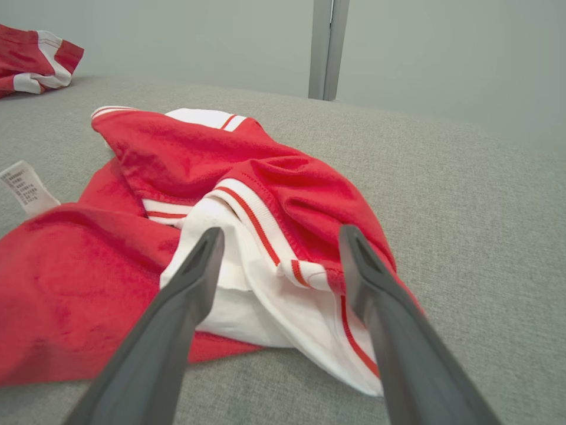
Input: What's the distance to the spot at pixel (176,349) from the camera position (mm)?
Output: ~67 millimetres.
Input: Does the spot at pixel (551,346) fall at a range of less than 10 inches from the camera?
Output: Yes.
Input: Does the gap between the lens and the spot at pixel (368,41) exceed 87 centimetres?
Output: No.
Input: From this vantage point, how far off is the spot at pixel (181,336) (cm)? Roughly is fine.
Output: ~7 centimetres.
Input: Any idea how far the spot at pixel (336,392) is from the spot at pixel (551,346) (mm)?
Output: ~118 millimetres.
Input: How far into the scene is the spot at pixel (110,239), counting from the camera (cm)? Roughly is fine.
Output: ~16 centimetres.
